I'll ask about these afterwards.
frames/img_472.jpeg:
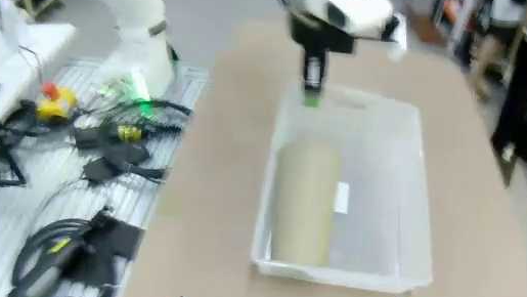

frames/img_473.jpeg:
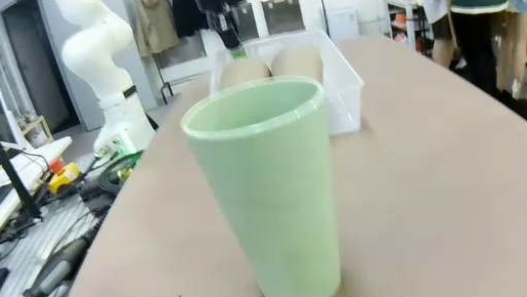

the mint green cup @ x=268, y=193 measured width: 2.8 inches
